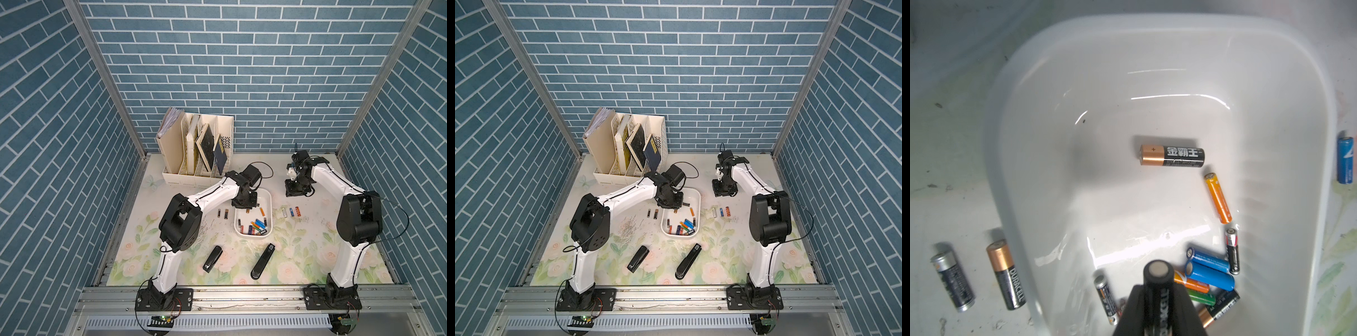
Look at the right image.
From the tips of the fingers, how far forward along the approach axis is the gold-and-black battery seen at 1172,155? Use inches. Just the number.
2.5
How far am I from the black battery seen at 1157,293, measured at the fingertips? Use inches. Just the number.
0.7
